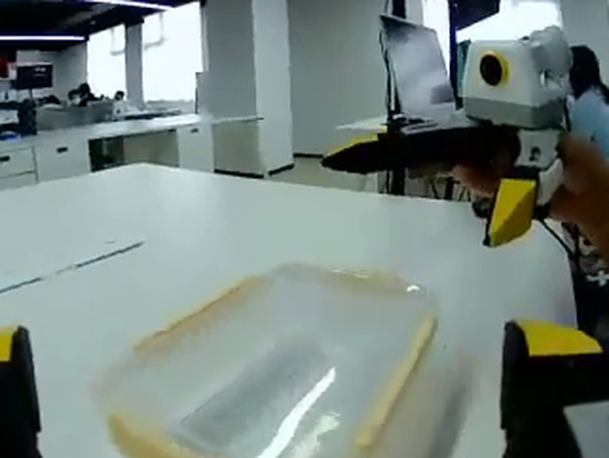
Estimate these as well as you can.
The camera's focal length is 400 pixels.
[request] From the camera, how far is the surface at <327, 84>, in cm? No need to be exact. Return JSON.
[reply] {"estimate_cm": 487}
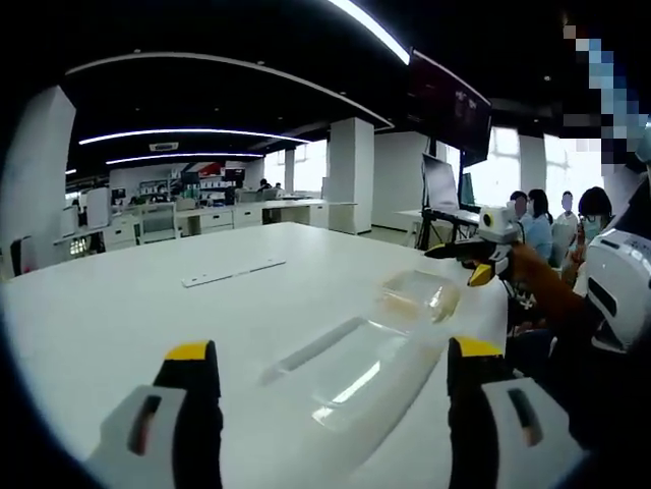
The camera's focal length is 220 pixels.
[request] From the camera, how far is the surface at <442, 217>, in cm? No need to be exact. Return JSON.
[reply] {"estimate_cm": 75}
